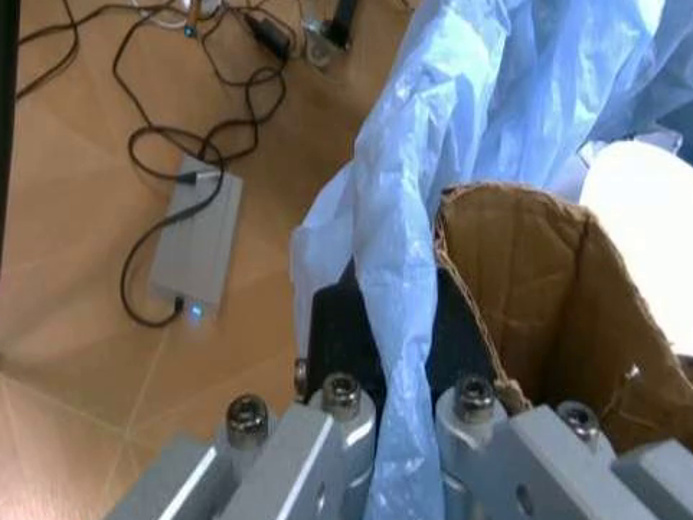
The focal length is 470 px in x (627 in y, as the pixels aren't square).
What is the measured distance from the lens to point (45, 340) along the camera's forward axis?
2.630 ft

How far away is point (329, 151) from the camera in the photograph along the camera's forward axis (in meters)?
1.286

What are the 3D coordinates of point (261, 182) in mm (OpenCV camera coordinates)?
(-206, -140, 1145)

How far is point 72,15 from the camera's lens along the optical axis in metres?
1.116

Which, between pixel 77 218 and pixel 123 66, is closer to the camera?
pixel 77 218

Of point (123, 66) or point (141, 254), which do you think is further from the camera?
point (123, 66)

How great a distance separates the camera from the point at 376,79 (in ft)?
4.960

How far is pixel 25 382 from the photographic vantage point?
2.501 feet

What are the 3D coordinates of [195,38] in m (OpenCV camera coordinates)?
(-0.403, -0.442, 1.256)

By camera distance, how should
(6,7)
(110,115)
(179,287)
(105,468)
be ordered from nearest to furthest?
1. (6,7)
2. (105,468)
3. (179,287)
4. (110,115)

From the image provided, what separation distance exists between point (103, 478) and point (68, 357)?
0.574 ft

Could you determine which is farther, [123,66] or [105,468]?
[123,66]

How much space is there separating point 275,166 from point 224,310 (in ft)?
1.144

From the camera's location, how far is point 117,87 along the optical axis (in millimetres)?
1086

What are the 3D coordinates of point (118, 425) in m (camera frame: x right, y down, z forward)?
(-0.390, 0.214, 0.791)

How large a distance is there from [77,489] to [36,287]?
0.289 metres

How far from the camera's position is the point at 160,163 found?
3.440 feet

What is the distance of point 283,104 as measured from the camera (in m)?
1.290

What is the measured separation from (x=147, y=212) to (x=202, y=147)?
197 millimetres

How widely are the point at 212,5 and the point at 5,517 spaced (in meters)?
1.012

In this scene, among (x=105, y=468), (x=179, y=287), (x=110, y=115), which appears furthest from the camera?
(x=110, y=115)

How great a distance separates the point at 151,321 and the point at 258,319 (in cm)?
21.0

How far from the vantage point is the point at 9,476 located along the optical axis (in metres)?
0.701
